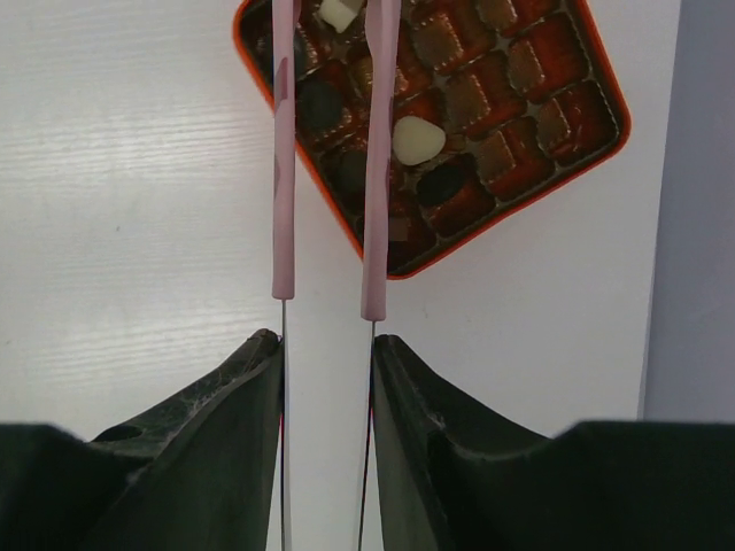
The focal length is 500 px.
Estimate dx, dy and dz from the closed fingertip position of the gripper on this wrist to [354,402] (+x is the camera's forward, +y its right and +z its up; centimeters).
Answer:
(24.4, 0.1, -8.3)

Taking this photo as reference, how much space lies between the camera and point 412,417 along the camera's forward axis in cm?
7.9

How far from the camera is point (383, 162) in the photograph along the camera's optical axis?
5.46 inches

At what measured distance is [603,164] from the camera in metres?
0.380

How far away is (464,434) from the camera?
69mm

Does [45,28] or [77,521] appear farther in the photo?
[45,28]

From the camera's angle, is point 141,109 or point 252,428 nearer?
point 252,428

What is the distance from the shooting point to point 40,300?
332 millimetres

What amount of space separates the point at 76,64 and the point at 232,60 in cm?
9.9

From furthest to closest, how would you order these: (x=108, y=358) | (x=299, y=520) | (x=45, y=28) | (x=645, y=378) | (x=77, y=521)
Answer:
(x=645, y=378)
(x=299, y=520)
(x=108, y=358)
(x=45, y=28)
(x=77, y=521)

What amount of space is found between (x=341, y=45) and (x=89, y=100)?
0.548 feet

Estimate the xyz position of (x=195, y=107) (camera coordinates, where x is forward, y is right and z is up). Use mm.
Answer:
(320, -114, 111)

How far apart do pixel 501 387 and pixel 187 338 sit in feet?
0.826

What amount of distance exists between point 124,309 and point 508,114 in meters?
0.291

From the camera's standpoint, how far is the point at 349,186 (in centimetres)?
30.8

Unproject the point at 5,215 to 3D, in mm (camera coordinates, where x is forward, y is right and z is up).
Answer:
(314, -243, 40)

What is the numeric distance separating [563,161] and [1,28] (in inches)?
14.26

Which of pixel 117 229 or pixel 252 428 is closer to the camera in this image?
pixel 252 428

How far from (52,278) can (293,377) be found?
0.186m

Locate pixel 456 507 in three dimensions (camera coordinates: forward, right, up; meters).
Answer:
(0.056, 0.010, -0.026)

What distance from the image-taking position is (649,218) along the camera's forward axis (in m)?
0.396

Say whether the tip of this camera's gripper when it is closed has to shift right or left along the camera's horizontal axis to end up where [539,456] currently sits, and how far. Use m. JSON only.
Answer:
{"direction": "right", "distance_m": 0.025}

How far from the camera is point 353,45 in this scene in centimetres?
29.3

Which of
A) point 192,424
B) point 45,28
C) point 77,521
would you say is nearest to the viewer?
point 77,521

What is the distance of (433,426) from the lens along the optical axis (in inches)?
2.88

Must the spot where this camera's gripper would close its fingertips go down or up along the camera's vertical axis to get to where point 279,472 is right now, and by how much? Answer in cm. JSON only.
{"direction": "down", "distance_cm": 14.2}

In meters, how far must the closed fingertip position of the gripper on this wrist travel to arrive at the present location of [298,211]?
0.214
